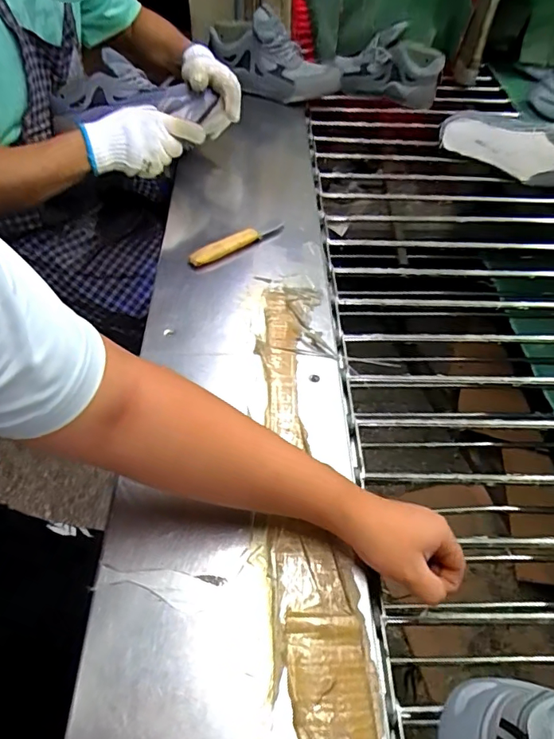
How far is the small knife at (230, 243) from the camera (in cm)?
74.2
